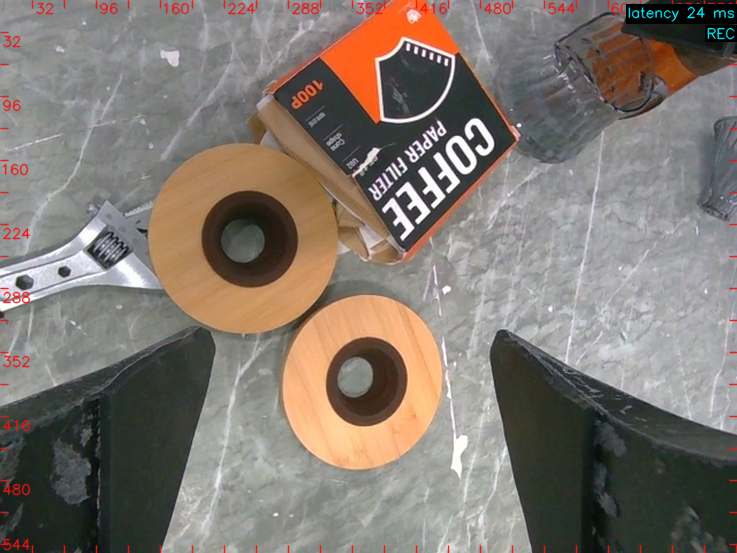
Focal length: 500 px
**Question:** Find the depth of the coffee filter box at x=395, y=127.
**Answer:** Roughly 328 millimetres.

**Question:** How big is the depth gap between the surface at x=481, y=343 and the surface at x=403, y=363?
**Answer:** 59 millimetres farther.

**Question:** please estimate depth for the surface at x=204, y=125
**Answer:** Close to 334 millimetres.

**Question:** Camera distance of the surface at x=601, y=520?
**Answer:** It's about 78 millimetres away.

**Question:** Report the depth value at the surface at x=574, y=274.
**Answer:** The surface at x=574, y=274 sits about 461 millimetres away.

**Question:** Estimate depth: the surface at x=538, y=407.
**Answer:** Maybe 108 millimetres.

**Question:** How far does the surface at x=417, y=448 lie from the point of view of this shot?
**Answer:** About 387 millimetres.

